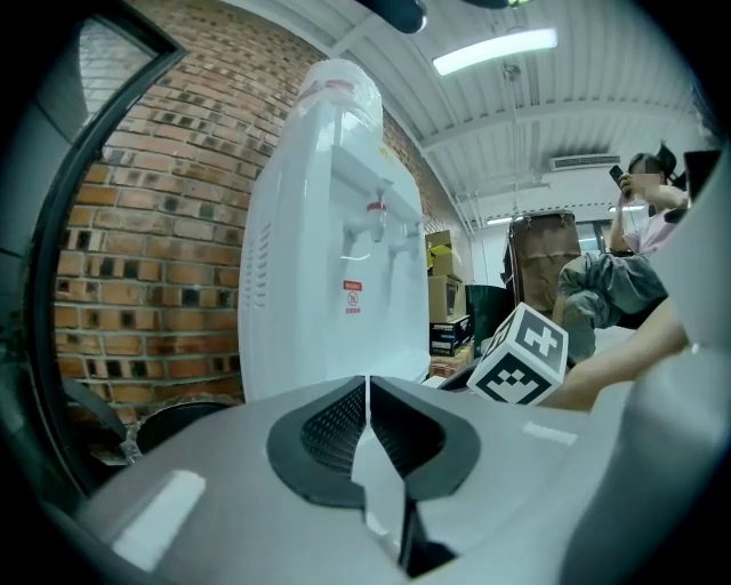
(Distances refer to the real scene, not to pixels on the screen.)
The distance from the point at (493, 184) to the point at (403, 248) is 414 centimeters.
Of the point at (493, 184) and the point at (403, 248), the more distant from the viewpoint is the point at (493, 184).
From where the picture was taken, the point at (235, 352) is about 40 centimeters away.
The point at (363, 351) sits 23 centimeters from the camera.
